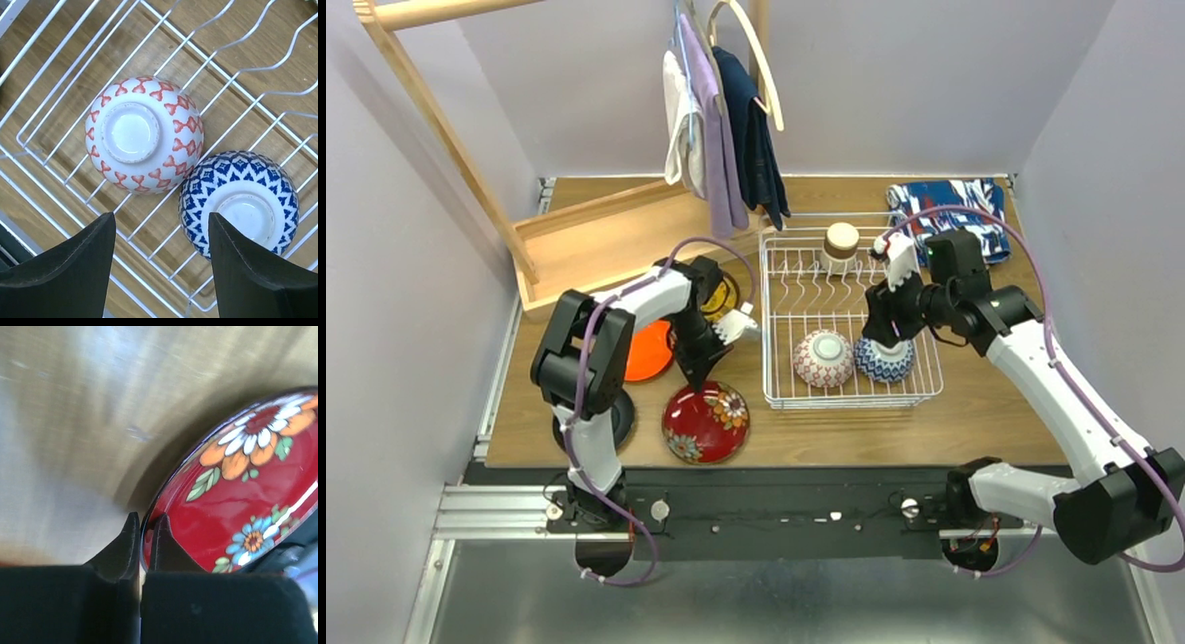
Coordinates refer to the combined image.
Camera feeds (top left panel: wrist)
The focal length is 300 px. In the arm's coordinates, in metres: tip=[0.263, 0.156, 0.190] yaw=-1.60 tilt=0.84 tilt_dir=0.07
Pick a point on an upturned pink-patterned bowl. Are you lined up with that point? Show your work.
Upturned pink-patterned bowl: at (144, 133)
Spot straight below the gripper: (181, 196)
Error right in the picture ≈ -0.027 m
Error up in the picture ≈ 0.054 m
Picture right, in the arm's axes = (cos(yaw), sin(yaw)) = (cos(-1.60), sin(-1.60)) = (-0.029, -1.000)
Picture up, in the arm's axes = (-sin(yaw), cos(yaw)) = (1.000, -0.029)
Move = error right × picture right + error up × picture up = -0.027 × (-0.029, -1.000) + 0.054 × (1.000, -0.029) = (0.055, 0.025) m
Target = tip + move = (0.263, 0.156) + (0.055, 0.025) = (0.318, 0.181) m
Length of the move = √(0.055² + 0.025²) = 0.060 m
Lined up (within 0.02 m)? 0.060 ≥ 0.02, so no
